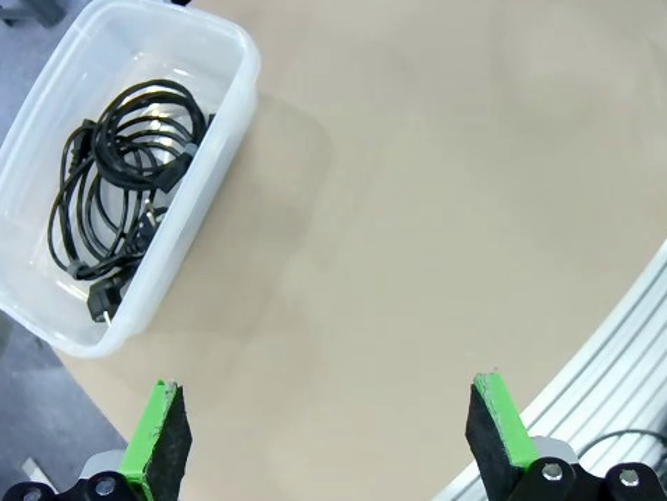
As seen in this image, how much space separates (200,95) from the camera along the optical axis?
0.53 metres

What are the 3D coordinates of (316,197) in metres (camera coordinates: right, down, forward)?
(-0.018, -0.054, 0.518)

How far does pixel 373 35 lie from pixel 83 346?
441 millimetres

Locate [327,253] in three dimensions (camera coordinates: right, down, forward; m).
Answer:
(-0.006, 0.003, 0.510)

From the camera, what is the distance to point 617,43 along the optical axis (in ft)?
1.70

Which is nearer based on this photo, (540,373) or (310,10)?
(540,373)

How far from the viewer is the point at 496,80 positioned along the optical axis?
1.711 feet

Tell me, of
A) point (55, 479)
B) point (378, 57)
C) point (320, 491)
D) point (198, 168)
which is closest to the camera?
point (198, 168)

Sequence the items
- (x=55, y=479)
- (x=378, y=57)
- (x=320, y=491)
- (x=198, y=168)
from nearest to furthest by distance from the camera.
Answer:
1. (x=198, y=168)
2. (x=320, y=491)
3. (x=378, y=57)
4. (x=55, y=479)

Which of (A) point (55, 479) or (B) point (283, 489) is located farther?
(A) point (55, 479)

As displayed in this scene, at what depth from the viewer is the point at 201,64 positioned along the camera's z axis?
52.1 centimetres

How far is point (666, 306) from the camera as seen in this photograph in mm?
619

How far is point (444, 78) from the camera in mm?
525

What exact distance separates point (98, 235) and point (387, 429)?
0.37 m

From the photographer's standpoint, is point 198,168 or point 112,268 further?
point 112,268

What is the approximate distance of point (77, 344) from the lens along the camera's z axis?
39.8cm

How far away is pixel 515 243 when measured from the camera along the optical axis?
0.50 meters

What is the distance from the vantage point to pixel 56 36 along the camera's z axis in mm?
1584

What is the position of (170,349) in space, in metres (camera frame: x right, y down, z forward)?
(-0.171, 0.104, 0.508)

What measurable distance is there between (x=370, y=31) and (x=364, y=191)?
19.0cm

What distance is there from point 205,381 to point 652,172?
1.799 ft

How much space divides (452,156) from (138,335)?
384 millimetres

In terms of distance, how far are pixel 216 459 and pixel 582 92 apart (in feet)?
1.88
